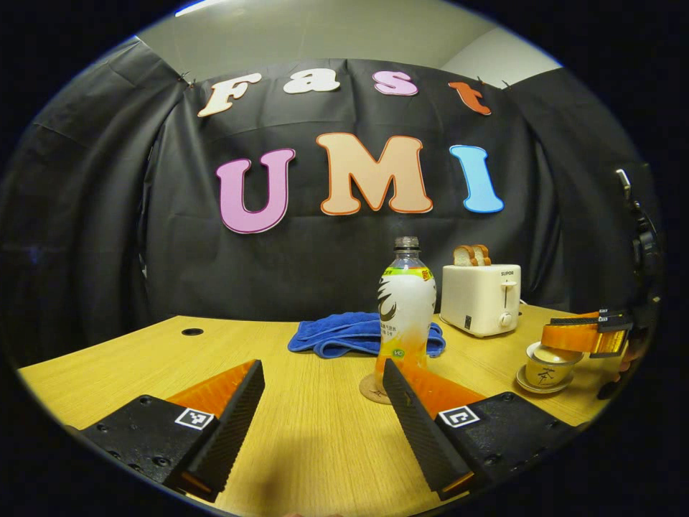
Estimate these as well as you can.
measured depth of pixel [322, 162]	71.7cm
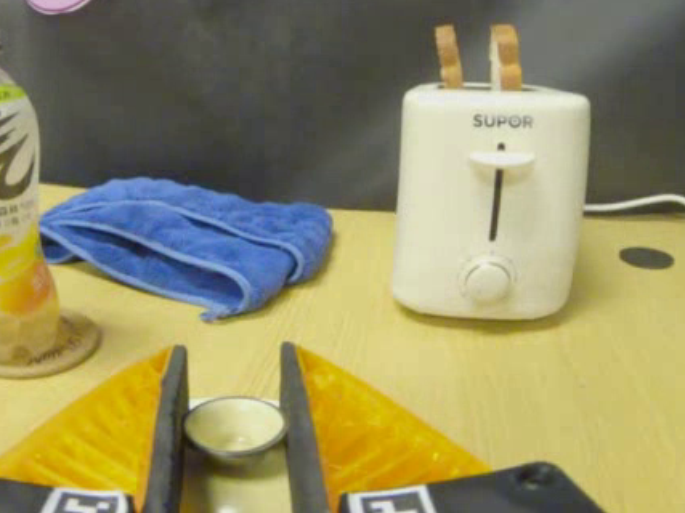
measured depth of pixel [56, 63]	70.9cm
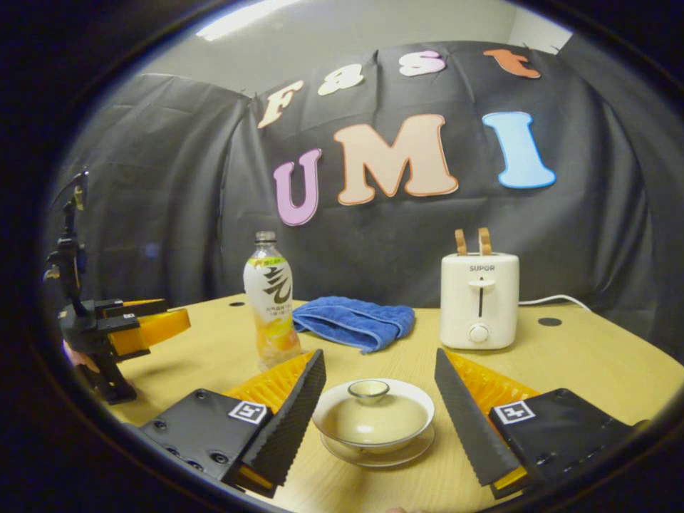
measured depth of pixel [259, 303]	30.1cm
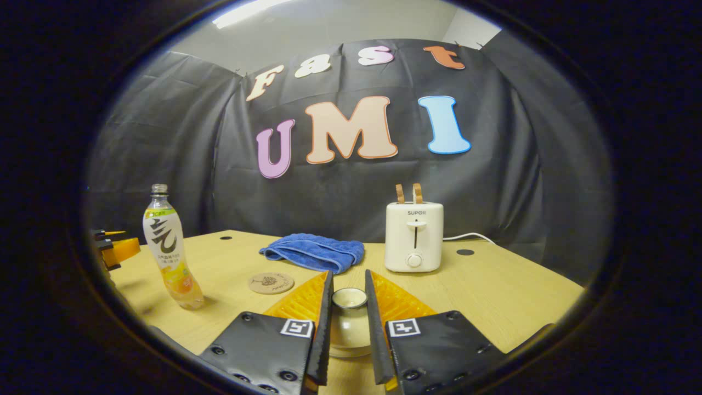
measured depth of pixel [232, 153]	85.7cm
